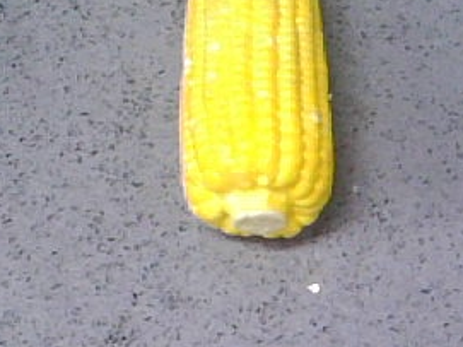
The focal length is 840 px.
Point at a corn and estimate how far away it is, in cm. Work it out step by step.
Pixel: (255, 81)
Endpoints: (185, 61), (325, 61)
Apparent span = 325 - 185 = 140 px
True span ≈ 4.8 cm
Distance from the camera = focal length × true span / apparent span = 840 × 4.8 / 140 = 28.8 cm
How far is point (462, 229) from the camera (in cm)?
29.5
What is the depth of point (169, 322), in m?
0.280
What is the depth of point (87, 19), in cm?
34.4
